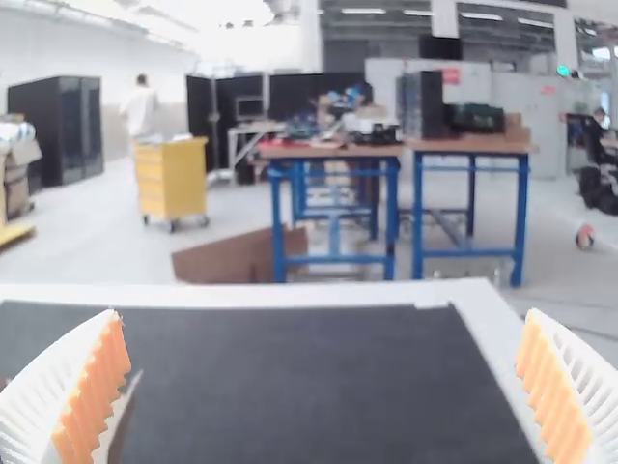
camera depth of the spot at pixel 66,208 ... 22.2 ft
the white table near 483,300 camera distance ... 3.4 ft
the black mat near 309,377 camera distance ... 2.5 ft
